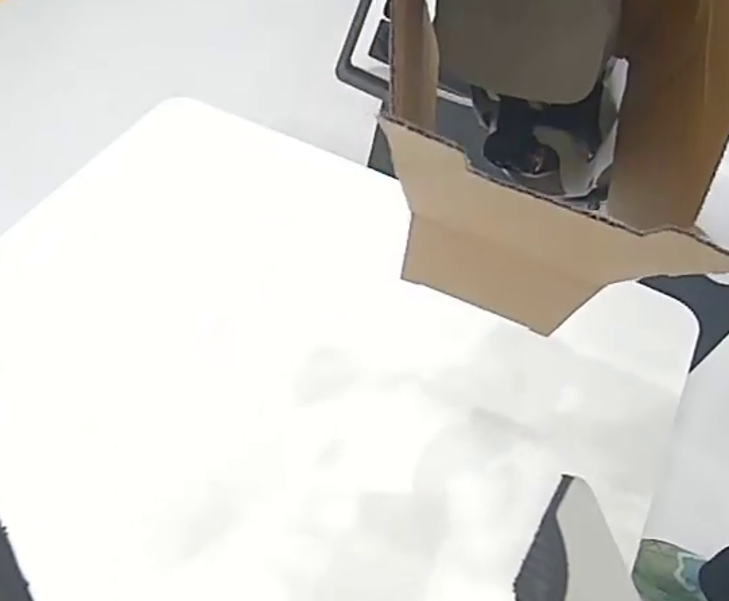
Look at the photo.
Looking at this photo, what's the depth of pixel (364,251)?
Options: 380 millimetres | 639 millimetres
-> 639 millimetres
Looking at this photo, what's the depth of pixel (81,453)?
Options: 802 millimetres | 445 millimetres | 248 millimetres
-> 445 millimetres
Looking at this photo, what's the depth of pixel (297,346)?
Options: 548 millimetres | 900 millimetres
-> 548 millimetres
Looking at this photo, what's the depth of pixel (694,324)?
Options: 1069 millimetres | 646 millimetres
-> 646 millimetres
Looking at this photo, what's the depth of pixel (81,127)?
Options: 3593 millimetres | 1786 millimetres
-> 1786 millimetres
